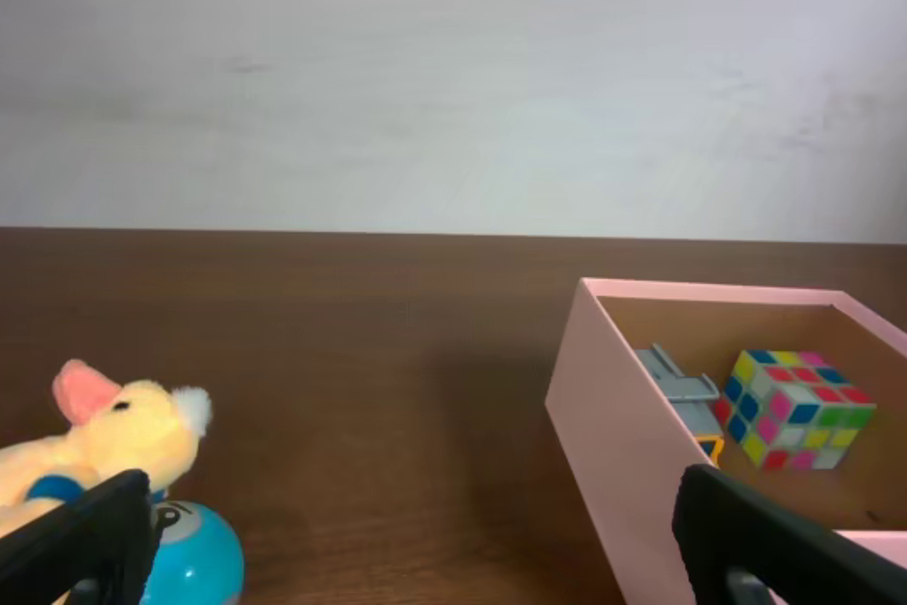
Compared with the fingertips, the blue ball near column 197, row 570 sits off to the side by 0.085 m to the left.
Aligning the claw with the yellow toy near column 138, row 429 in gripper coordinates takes 0.123 m to the left and 0.081 m down.
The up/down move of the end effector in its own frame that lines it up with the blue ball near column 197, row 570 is 0.111 m down.
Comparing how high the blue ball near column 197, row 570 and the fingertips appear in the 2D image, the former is lower.
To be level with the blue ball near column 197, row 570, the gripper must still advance 0.071 m.
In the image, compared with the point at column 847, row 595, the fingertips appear higher.
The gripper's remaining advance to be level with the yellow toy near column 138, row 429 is 0.117 m.
